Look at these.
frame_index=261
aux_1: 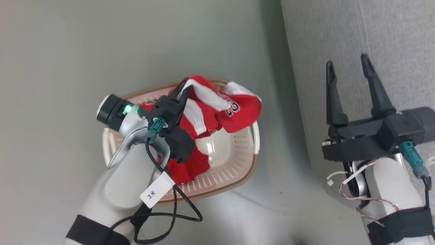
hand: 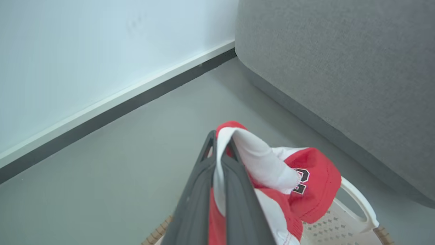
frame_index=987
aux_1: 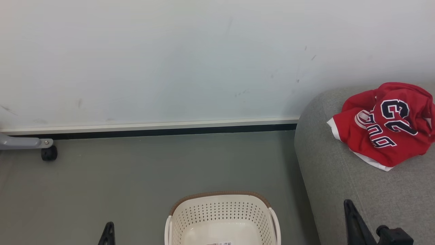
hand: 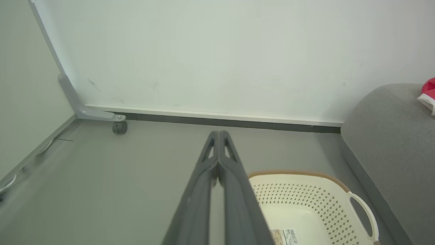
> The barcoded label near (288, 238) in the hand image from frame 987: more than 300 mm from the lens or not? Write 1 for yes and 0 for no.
1
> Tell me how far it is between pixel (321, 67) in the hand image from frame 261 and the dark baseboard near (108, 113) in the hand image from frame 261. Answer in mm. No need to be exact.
About 479 mm.
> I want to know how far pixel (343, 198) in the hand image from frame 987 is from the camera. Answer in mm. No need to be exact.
It's 425 mm away.
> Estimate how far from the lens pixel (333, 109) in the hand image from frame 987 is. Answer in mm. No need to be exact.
The camera is 731 mm from pixel (333, 109) in the hand image from frame 987.
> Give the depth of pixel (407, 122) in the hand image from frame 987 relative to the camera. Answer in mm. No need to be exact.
I'd estimate 422 mm.
